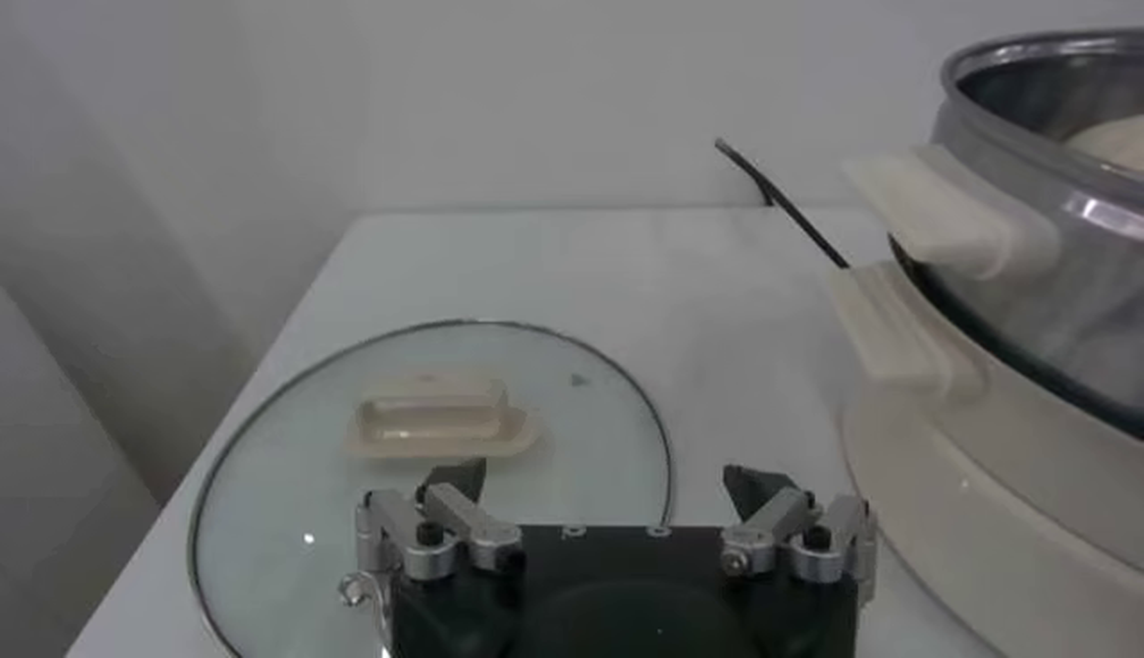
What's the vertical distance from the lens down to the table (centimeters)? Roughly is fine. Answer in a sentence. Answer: The camera is at 28 cm.
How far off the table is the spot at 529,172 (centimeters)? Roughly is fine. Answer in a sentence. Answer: Its height is 4 cm.
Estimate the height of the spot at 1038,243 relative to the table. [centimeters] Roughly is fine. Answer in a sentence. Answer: It's 19 cm up.
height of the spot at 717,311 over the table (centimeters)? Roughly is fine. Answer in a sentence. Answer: It's 0 cm up.
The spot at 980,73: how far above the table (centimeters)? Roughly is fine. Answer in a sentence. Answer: It's 20 cm up.
